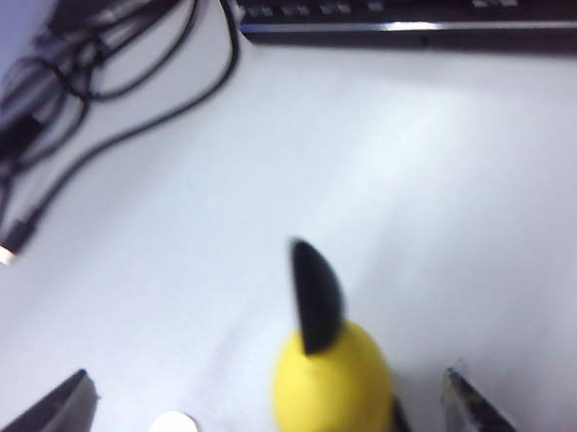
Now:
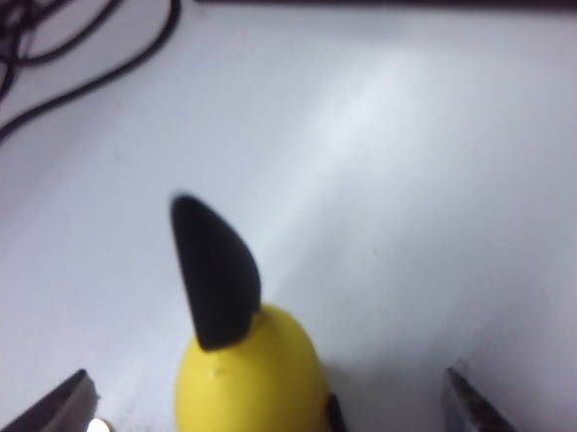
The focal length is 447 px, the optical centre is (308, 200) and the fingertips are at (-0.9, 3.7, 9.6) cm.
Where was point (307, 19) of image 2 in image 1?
[358, 62]
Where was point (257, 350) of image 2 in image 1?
[341, 357]
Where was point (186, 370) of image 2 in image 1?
[282, 372]
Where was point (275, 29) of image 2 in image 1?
[329, 71]
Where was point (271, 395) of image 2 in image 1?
[354, 393]
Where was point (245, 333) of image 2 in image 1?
[334, 343]
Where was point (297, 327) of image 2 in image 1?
[369, 339]
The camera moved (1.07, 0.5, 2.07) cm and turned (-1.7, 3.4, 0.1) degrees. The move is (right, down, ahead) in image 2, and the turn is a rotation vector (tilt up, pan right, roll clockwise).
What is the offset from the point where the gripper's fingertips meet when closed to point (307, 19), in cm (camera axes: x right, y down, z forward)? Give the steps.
Same point in image 1: (358, 62)
Lens distortion: small
With the camera's turn undone = (358, 62) rotated by (1.7, -3.4, -0.1) degrees = (331, 48)
Disparity in y = 48 - 19 = 29 px
Pixels from centre = 48 - 200 = -152 px
Depth = (focal length × move down - pixels from centre × move ahead) / disparity = (447 × 0.5 - (-152) × 2.07) / 29 = (223.5 - (-314.64)) / 29 = 538.14 / 29 = 18.6 cm
Right of the camera = (x - centre x) × depth / focal length = (307 - 308) × 18.6 / 447 = 0.0 cm
Down from the camera = (y - centre y) × depth / focal length = (19 - 200) × 18.6 / 447 = -7.5 cm
From the fingertips = (right, down, depth) - fingertips = (0.0, -7.5, 18.6) - (-0.9, 3.7, 9.6) = (0.9, -11.2, 9.0) cm
Between the fingers? no
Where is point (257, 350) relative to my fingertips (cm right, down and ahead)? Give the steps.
Same point in image 1: (341, 357)
Lens distortion: small
With the camera's turn undone = (341, 357) rotated by (1.7, -3.4, -0.1) degrees = (314, 342)
Disparity in x = 314 - 257 = 57 px
Pixels from centre = 314 - 308 = 6 px
Depth = (focal length × move right - pixels from centre × move ahead) / disparity = (447 × 1.07 - 6 × 2.07) / 57 = (478.29 - 12.42) / 57 = 465.87 / 57 = 8.2 cm
Right of the camera = (x - centre x) × depth / focal length = (257 - 308) × 8.2 / 447 = -0.9 cm
Down from the camera = (y - centre y) × depth / focal length = (350 - 200) × 8.2 / 447 = 2.8 cm
From the fingertips = (right, down, depth) - fingertips = (-0.9, 2.8, 8.2) - (-0.9, 3.7, 9.6) = (0.0, -0.9, -1.4) cm
Between the fingers? maybe
